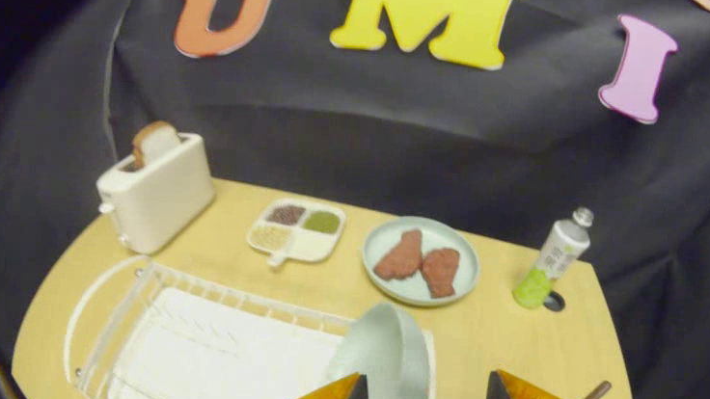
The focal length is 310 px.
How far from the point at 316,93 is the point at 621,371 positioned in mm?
841

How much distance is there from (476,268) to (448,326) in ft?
0.412

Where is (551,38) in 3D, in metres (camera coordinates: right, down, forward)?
(0.338, -0.396, 0.438)

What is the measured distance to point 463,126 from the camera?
58.8cm

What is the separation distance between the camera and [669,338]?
38.4cm

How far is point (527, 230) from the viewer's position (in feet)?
2.114

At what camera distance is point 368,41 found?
0.555 meters

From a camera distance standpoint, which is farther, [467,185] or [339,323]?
[467,185]

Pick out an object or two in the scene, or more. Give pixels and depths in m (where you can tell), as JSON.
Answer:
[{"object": "brown handle", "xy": [593, 395]}, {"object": "wooden table", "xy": [479, 336], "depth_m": 0.381}, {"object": "white toaster", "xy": [156, 189]}, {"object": "white wire dish rack", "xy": [190, 356]}, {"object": "pale green plate", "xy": [386, 385]}, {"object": "green bottle", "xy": [552, 261], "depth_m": 0.366}]

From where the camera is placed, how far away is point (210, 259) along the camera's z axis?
493mm

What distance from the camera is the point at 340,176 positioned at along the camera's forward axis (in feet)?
2.381

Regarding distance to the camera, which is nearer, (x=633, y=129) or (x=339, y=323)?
(x=339, y=323)

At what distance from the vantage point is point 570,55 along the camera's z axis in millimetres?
439

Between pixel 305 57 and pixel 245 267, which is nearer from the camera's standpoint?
pixel 245 267

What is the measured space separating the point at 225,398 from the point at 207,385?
0.102ft

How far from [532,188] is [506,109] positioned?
0.686ft

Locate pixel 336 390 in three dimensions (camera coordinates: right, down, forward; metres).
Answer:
(-0.014, 0.095, 0.113)

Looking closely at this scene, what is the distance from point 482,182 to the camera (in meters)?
0.631
